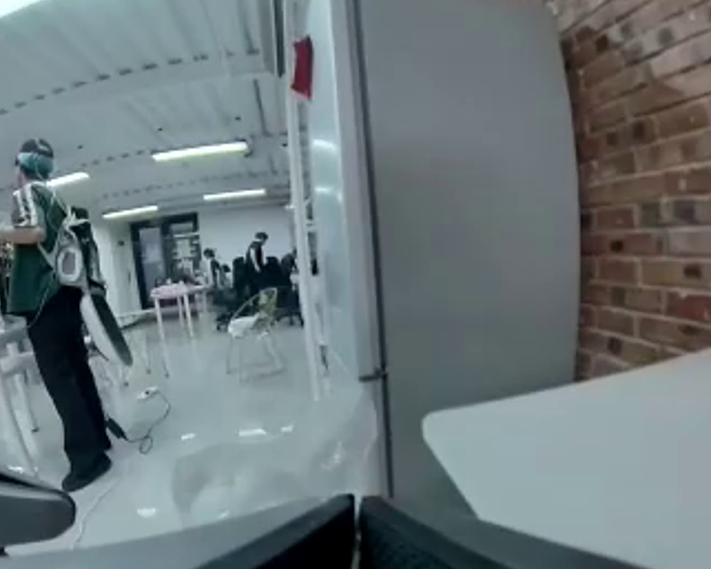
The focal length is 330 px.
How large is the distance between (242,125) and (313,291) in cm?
369.0

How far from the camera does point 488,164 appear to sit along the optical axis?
0.62 meters

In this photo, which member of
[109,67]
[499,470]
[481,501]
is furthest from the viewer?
[109,67]

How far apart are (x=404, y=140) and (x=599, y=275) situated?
1.861 ft

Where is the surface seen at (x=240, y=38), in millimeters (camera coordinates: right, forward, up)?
(-1018, 2639, 2221)

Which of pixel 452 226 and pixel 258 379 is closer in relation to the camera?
pixel 452 226

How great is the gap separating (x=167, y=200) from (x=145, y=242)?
0.59 meters

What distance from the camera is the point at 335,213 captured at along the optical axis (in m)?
0.65

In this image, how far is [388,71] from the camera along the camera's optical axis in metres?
0.57

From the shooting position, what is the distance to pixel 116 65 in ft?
8.30

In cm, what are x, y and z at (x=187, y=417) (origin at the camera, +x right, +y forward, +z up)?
(-115.8, 202.1, -87.8)

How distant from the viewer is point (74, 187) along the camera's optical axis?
360.0cm

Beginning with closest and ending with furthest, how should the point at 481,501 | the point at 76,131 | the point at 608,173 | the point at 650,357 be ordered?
the point at 481,501 < the point at 650,357 < the point at 608,173 < the point at 76,131

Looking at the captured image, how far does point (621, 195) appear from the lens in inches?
24.80

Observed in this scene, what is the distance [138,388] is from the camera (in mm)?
2631

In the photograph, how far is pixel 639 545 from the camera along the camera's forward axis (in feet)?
0.38

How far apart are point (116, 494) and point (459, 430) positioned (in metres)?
1.70

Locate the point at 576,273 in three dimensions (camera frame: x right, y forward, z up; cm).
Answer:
(51.7, 70.0, 3.8)

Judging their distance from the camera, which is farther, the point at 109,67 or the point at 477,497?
the point at 109,67

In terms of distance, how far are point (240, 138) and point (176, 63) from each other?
1260 mm

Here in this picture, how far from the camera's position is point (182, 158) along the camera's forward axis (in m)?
3.78

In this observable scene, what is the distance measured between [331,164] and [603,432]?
0.61 meters

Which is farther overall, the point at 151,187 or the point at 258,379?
the point at 151,187
